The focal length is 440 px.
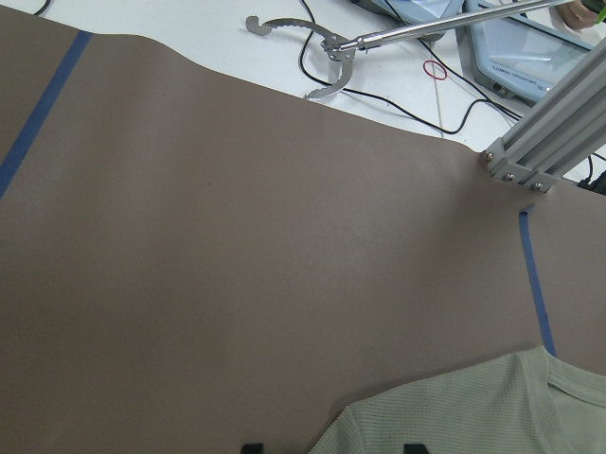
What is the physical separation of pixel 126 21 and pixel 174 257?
0.385m

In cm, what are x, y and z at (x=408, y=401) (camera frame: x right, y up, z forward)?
(6.6, -10.8, 27.7)

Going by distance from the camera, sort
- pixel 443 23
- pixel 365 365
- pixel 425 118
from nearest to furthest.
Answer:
pixel 365 365, pixel 425 118, pixel 443 23

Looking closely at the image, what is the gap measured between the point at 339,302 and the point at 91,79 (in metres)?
0.246

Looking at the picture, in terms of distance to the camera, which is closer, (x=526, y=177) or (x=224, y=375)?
(x=224, y=375)

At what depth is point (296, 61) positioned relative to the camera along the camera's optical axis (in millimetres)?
586

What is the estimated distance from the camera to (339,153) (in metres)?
0.373

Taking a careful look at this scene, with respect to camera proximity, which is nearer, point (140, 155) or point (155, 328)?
point (155, 328)

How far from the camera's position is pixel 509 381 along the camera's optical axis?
1.012 feet

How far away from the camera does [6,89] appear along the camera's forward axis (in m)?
0.302

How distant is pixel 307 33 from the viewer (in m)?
0.624

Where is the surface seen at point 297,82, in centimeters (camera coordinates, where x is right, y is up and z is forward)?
(-0.7, 18.9, 56.6)

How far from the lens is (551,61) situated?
760 millimetres

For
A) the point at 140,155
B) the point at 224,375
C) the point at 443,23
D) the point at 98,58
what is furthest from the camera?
the point at 443,23

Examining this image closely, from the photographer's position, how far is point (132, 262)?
0.883 feet

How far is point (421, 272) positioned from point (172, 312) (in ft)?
0.606

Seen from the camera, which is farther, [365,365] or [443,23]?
[443,23]

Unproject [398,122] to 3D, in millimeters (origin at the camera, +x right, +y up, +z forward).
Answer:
(127, 144, 591)

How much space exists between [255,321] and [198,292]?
0.039 meters

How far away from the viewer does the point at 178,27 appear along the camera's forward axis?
54.7 centimetres

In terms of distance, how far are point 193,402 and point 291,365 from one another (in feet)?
0.198

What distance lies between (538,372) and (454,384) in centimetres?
7.2

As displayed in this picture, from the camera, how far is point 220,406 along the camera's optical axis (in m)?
0.244
